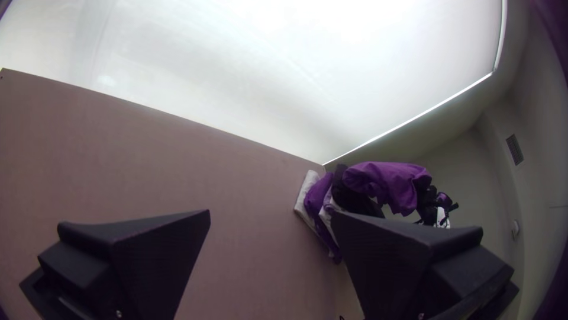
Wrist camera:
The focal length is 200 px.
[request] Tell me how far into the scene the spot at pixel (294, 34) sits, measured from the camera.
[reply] 43.5 centimetres
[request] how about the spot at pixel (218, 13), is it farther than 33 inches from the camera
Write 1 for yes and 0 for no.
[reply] 0
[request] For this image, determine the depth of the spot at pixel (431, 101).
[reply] 78.3 centimetres
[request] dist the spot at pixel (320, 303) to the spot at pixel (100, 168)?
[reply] 67.0 centimetres
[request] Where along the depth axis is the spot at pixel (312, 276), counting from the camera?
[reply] 54.1 centimetres
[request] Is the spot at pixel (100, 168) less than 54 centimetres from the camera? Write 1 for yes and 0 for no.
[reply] 1
